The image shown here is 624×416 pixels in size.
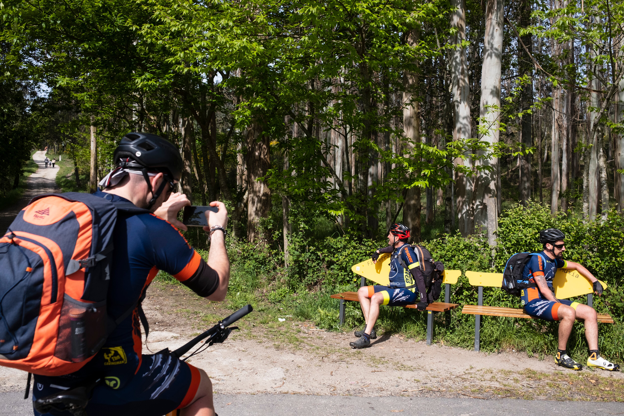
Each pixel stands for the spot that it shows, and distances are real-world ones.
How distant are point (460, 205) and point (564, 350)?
5.35 metres

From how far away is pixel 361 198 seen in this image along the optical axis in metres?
9.49

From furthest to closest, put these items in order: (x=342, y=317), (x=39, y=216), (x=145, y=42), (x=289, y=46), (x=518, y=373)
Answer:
(x=145, y=42) → (x=289, y=46) → (x=342, y=317) → (x=518, y=373) → (x=39, y=216)

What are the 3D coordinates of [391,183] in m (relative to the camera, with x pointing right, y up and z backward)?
(1.48, 0.46, -8.59)

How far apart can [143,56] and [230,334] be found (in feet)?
26.1

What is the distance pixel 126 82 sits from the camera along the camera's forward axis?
11531mm

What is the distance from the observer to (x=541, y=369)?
5.30m

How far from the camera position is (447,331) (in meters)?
6.46

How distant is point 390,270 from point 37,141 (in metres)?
31.2

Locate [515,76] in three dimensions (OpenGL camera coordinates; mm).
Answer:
(4933, 3192, -11164)

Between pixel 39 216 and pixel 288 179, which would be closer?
pixel 39 216

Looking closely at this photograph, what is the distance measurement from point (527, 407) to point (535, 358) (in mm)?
1653

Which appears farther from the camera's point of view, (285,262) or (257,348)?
(285,262)

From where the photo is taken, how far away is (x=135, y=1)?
36.4 feet

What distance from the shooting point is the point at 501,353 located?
5898 millimetres

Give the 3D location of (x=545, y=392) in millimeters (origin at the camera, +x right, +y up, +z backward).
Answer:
(2343, -1849, -4617)

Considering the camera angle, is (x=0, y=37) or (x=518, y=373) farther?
(x=0, y=37)

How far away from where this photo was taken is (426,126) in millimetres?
21672

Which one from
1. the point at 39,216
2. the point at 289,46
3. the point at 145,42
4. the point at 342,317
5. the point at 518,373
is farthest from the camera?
the point at 145,42

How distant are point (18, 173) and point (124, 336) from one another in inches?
1438

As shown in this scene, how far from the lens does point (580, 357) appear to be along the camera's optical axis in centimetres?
555

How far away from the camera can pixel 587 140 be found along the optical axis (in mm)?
18500

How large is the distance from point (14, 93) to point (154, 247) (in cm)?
2480
